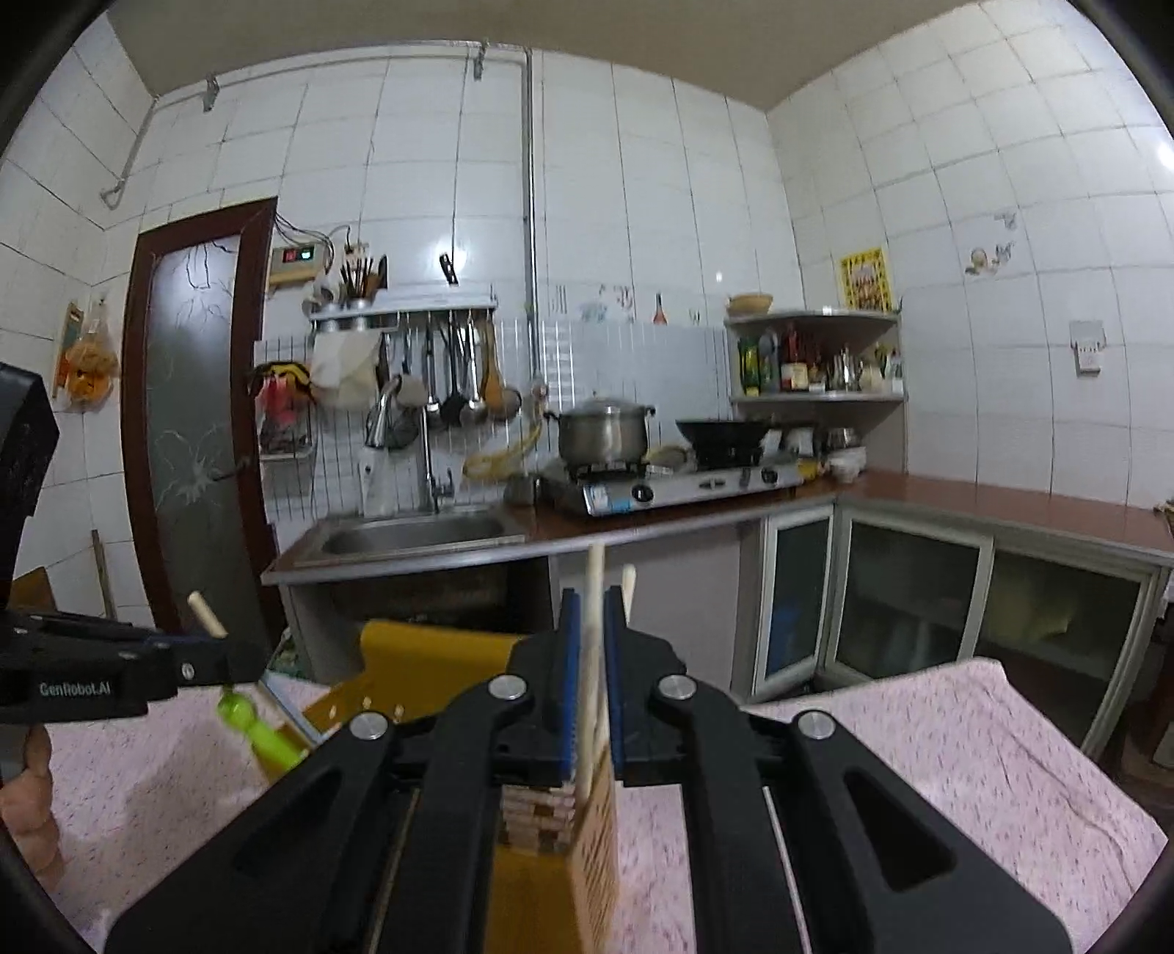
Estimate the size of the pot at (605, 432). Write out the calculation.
True size ≈ 23.4 cm
Opposite edges: (558, 435), (647, 429)
Size in the image = √((647 − 558)² + (435 − 429)²) = 89 px
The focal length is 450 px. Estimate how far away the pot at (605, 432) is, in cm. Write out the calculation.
Depth = focal length × true size / size in the image = 450 × 23.4 / 89 = 118.3 cm
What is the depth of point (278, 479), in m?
1.193
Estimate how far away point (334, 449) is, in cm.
125.1
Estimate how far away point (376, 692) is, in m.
0.195
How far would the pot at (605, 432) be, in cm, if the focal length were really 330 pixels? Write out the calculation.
Depth = focal length × true size / size in the image = 330 × 23.4 / 89 = 86.8 cm
